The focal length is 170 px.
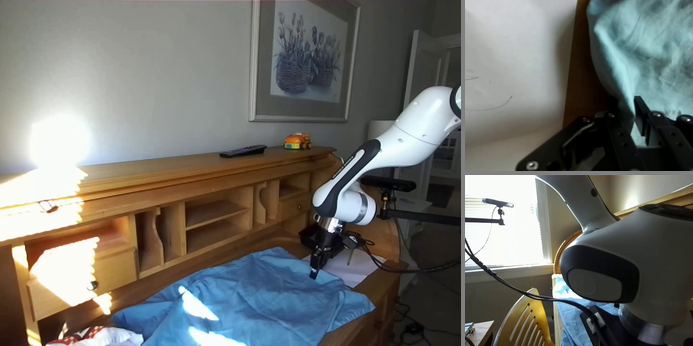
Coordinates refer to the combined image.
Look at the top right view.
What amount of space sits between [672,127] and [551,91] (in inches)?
3.78

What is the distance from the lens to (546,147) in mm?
96

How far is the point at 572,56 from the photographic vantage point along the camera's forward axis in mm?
140

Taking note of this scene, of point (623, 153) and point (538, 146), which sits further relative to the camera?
point (538, 146)

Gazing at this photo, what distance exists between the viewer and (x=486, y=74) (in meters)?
0.134

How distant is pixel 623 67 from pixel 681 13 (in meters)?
0.062

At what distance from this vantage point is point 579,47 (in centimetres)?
13.8

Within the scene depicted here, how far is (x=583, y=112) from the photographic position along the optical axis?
6.53 inches

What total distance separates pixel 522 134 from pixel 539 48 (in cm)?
8.2

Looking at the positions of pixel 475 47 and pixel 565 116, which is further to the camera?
pixel 565 116

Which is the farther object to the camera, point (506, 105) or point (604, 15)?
point (506, 105)

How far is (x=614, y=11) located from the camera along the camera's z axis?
0.121m

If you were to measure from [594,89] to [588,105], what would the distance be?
1.7cm

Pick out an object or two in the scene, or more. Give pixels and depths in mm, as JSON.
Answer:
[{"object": "cloth", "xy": [678, 59], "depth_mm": 152}]

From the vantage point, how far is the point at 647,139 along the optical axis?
5.10 inches

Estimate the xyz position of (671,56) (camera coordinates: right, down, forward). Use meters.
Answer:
(0.082, -0.025, 0.148)

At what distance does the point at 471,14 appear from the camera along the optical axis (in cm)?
11.5

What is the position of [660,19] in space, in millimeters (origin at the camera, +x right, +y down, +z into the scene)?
(64, -51, 131)
